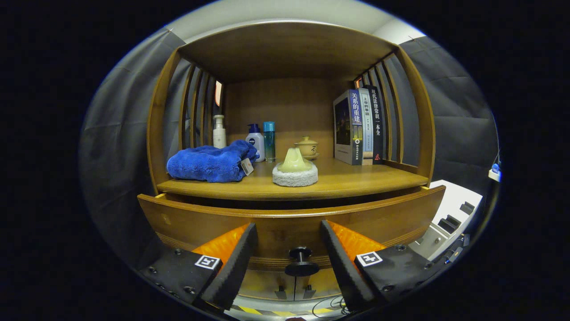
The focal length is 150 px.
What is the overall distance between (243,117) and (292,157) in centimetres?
40.0

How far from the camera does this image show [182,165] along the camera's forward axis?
224mm

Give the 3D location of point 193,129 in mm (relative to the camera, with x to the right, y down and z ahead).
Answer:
(-264, -116, 329)

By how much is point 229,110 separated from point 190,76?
0.881 feet

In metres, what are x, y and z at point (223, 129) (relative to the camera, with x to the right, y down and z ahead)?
(-0.224, -0.144, 0.452)

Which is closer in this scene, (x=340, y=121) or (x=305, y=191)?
(x=305, y=191)

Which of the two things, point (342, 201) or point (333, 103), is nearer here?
point (342, 201)

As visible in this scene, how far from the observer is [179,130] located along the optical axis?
0.911 ft

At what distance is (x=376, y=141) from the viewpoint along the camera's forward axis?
14.17 inches

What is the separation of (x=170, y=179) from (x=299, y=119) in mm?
483

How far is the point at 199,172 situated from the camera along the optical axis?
9.00 inches

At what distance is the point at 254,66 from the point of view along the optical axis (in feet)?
1.23

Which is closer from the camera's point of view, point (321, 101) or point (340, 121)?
point (340, 121)

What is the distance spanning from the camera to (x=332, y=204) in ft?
0.67

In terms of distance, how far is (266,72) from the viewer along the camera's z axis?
42.8 centimetres

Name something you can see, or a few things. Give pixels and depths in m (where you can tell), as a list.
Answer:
- countertop (347,181): 0.240 m
- slatted side wall (392,111): 0.299 m
- crumpled blue towel (209,162): 0.230 m
- slim blue bottle (269,141): 0.468 m
- small lidded tea bowl (307,147): 0.461 m
- dark round drawer knob (301,262)

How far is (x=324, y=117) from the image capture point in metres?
0.53

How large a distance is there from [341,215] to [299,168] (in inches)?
4.36
